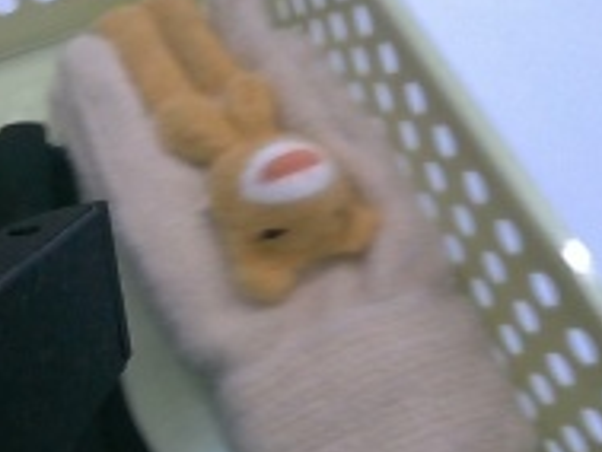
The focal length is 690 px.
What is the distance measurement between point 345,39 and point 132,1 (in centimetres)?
11.1

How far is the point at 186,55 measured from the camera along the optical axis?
0.760 ft

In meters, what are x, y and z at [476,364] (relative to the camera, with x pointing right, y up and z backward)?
(0.044, -0.035, -0.169)

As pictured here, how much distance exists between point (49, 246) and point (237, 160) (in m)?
0.11

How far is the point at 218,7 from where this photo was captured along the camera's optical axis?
24.3 cm

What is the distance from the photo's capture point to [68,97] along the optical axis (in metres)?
0.24

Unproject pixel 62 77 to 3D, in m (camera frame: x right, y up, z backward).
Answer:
(-0.075, 0.048, -0.240)

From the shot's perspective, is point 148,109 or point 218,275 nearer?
point 218,275

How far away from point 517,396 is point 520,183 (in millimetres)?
62

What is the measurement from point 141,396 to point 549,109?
176 millimetres

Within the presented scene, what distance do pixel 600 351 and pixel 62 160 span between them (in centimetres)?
17.8

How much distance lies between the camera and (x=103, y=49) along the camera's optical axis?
239 mm

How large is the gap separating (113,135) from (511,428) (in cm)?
14.1

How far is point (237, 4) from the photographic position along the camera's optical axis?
23.7 centimetres

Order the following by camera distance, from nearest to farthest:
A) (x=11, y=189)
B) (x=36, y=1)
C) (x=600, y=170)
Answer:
(x=11, y=189) → (x=600, y=170) → (x=36, y=1)

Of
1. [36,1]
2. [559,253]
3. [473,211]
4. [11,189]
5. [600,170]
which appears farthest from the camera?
[36,1]

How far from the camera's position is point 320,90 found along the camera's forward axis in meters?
0.21

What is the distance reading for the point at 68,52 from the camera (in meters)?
0.24

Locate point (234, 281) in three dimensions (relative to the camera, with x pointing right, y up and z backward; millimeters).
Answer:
(-16, -15, -184)

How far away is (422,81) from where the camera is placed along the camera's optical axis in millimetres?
171

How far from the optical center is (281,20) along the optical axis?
0.26m

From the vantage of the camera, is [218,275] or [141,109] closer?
[218,275]

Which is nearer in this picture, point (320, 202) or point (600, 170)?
point (320, 202)
